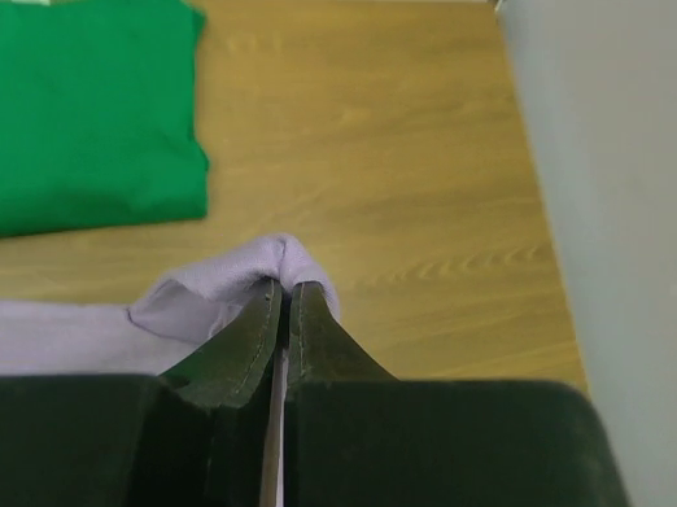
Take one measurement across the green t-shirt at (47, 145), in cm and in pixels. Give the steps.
Real size ≈ 18.0 cm
Opposite edges: (38, 4), (54, 230)
Size in pixels = √((54 - 38)² + (230 - 4)²) = 227 px
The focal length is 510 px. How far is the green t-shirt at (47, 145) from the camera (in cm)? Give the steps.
Distance from the camera = focal length · real size / size in pixels = 510 · 18.0 / 227 = 40.4 cm
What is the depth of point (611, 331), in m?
0.497
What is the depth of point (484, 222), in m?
0.505
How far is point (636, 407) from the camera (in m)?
0.477
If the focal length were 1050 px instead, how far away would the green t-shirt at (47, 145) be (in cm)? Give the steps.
Distance from the camera = focal length · real size / size in pixels = 1050 · 18.0 / 227 = 83.3 cm
